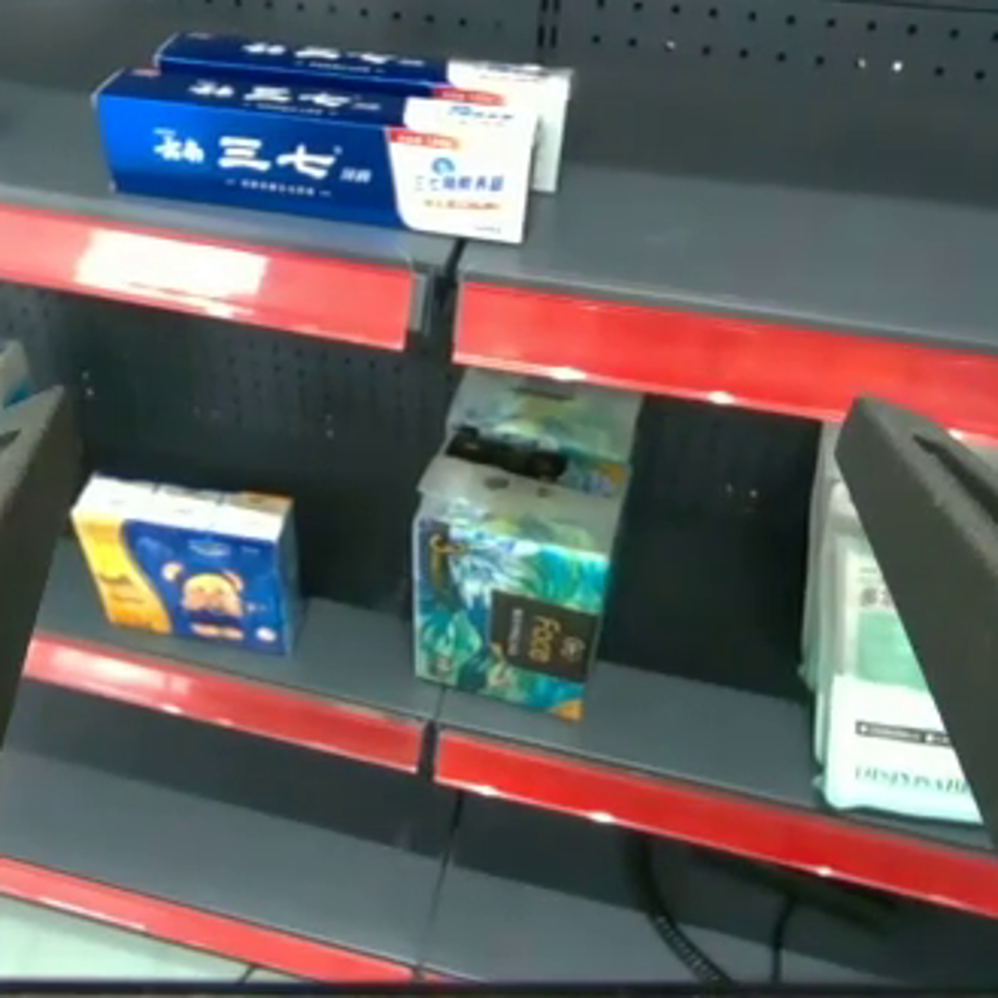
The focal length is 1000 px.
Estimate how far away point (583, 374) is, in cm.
48.5
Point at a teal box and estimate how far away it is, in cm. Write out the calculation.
Pixel: (508, 532)
Edges: (416, 566), (602, 610)
Apparent span = sqrt((602 - 416)^2 + (610 - 566)^2) = 191 px
Physical span: about 12.9 cm
Depth = focal length * physical span / apparent span = 1000 * 12.9 / 191 = 67.5 cm
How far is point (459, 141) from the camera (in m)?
0.481
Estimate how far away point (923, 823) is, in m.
0.694
